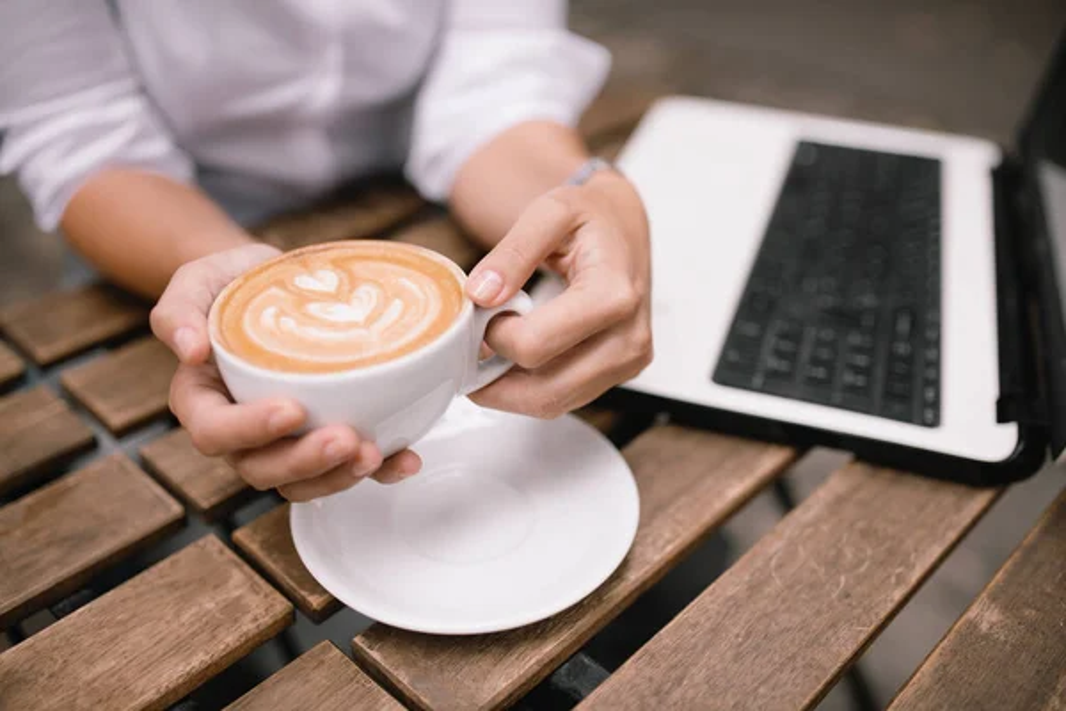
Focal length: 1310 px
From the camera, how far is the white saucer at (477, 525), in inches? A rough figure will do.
approx. 24 in

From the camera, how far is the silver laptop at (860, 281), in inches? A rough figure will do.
approx. 30 in

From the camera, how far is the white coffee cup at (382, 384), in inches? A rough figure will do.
approx. 21 in

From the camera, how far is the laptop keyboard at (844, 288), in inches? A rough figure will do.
approx. 29 in

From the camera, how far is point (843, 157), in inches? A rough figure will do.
approx. 35 in

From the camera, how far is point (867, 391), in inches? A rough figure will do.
approx. 26 in

